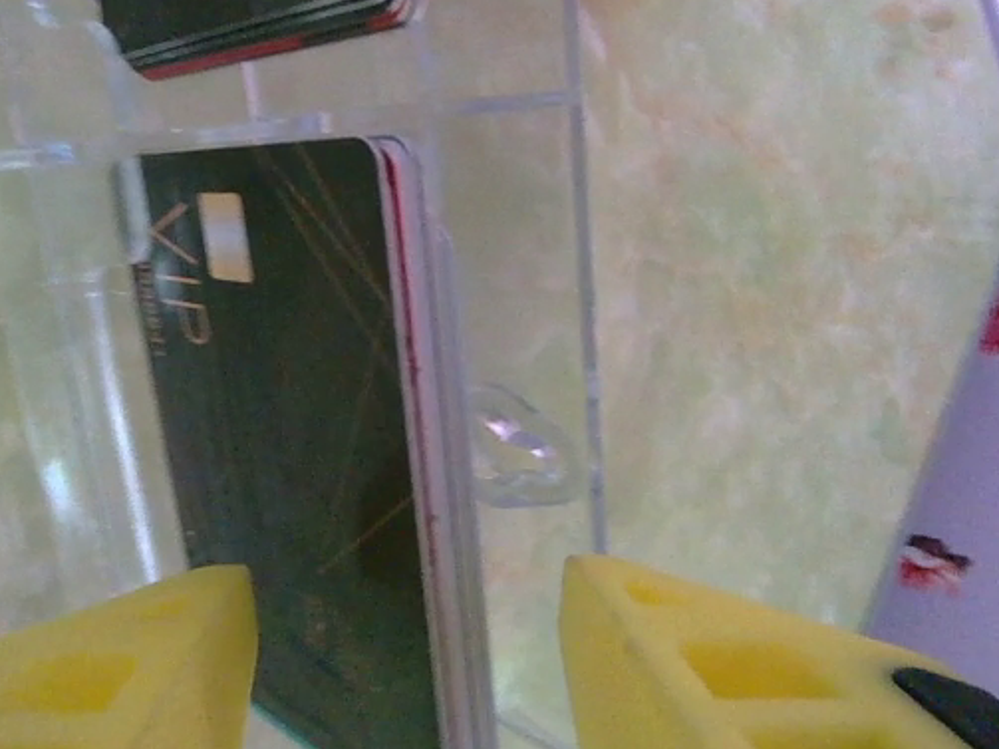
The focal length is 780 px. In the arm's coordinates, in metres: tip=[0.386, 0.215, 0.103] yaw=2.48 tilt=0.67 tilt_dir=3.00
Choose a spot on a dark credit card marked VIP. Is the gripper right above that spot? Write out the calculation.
Dark credit card marked VIP: at (290, 412)
Going straight down, the gripper lands at: (409, 596)
Error right in the image ~ -0.012 m
Error up in the image ~ 0.024 m
Image right, in the arm's axes = (cos(yaw), sin(yaw)) = (cos(2.48), sin(2.48)) = (-0.789, 0.614)
Image up, in the arm's axes = (-sin(yaw), cos(yaw)) = (-0.614, -0.789)
Move = error right * image right + error up * image up = -0.012 * (-0.789, 0.614) + 0.024 * (-0.614, -0.789) = (-0.005, -0.026) m
Target = tip + move = (0.386, 0.215) + (-0.005, -0.026) = (0.381, 0.189) m
Distance to move = sqrt((-0.005)**2 + (-0.026)**2) = 0.026 m
Lined up (within 0.02 m)? 0.026 >= 0.02, so no
